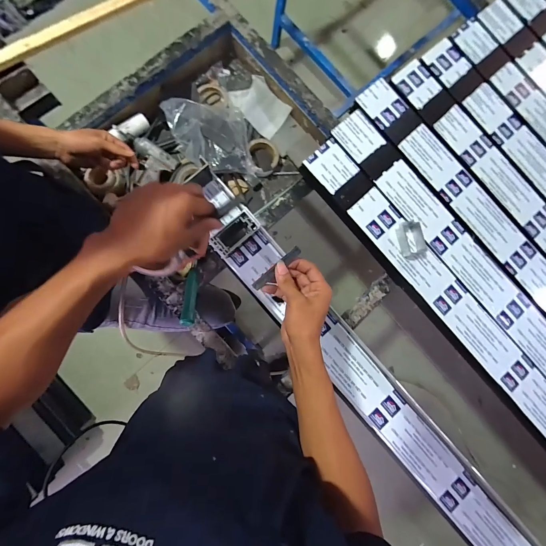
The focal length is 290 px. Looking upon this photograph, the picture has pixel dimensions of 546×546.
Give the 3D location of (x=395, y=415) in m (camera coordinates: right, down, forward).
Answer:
(0.279, 0.326, 0.668)

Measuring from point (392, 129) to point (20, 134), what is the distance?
2.576 ft

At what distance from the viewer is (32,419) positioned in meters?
1.047

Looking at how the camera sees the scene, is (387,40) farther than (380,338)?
Yes

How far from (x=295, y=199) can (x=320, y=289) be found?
38.4 centimetres

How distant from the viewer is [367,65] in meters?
1.730

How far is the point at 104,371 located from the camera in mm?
1352

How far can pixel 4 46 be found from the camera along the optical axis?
699 mm

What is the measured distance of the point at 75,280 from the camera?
12.34 inches

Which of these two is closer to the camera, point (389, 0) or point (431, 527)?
point (431, 527)

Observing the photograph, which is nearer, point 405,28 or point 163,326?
point 163,326

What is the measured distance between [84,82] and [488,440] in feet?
9.011

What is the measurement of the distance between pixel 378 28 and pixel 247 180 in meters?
1.637

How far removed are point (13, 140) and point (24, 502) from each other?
576 millimetres

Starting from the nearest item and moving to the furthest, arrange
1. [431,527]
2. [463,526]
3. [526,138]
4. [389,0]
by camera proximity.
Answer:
[463,526]
[526,138]
[431,527]
[389,0]

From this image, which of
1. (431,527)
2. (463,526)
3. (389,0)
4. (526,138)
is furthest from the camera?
(389,0)

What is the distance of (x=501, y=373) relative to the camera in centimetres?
70.1

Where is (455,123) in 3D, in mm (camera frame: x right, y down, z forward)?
(466, -382, 749)

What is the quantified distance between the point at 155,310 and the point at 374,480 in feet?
5.112

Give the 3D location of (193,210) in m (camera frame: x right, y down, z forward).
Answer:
(-0.098, -0.078, 0.362)

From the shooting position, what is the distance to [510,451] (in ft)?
4.970

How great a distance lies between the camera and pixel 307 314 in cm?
41.1

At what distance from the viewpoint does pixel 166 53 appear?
2.417 ft
